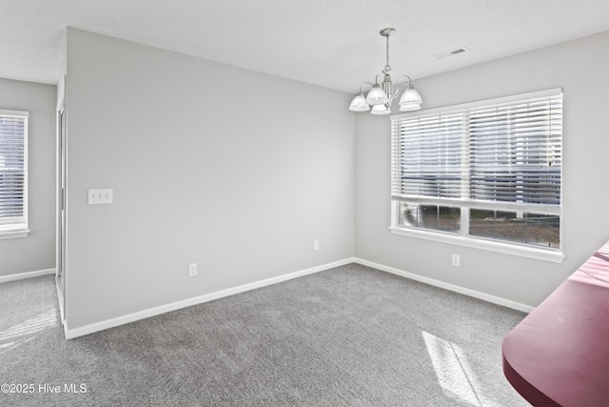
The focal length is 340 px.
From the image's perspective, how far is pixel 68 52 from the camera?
2760 millimetres

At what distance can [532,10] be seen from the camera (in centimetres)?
247

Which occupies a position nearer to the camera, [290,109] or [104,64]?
[104,64]

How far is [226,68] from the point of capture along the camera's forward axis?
368 centimetres

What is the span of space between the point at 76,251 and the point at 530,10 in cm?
399

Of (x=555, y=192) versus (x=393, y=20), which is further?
(x=555, y=192)

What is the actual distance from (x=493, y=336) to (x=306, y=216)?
2.47m

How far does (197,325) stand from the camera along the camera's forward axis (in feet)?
10.0

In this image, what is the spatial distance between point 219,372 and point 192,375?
0.58ft

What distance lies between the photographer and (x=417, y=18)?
2609 millimetres

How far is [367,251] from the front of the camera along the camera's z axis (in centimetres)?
495

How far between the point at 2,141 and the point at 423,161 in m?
5.15

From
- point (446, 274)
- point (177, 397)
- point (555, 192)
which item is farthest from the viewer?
point (446, 274)

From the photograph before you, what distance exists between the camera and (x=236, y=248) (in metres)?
3.85

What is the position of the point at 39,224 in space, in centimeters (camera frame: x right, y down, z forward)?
(-343, 27, 442)

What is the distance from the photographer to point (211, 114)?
11.7ft

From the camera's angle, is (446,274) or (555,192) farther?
(446,274)

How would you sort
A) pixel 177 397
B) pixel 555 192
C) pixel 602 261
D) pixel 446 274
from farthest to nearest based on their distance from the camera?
pixel 446 274
pixel 555 192
pixel 177 397
pixel 602 261

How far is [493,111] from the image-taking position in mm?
3576

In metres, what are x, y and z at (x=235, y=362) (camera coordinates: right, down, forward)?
(-0.50, 1.15, 2.46)

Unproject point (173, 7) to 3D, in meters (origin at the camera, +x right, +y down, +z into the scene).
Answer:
(-0.95, -1.42, 2.47)

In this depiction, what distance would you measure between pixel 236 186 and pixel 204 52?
4.55ft

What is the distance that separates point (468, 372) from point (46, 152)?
525 centimetres
